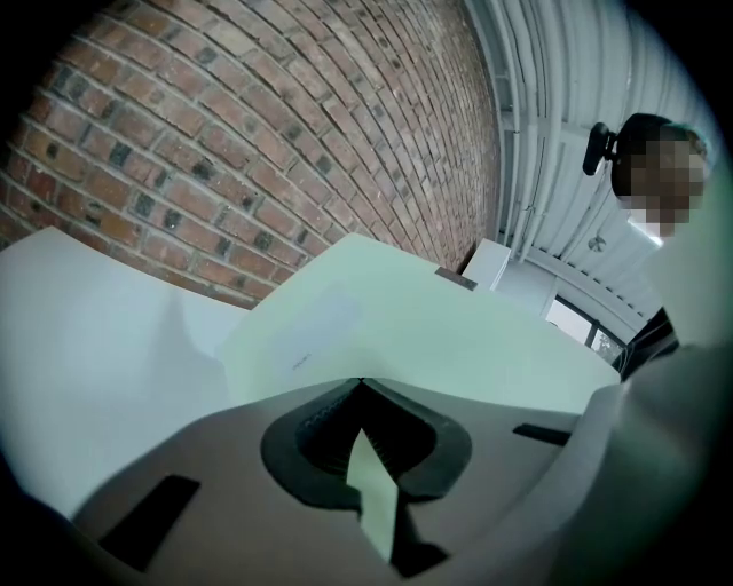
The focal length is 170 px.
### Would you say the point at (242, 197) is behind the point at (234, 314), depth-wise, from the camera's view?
No

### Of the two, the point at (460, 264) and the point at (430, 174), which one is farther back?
The point at (460, 264)

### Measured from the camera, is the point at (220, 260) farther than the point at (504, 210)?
No

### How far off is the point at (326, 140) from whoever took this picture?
12.9 inches

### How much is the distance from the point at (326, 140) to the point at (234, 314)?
18.3 inches

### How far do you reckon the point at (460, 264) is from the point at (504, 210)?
40.9 inches

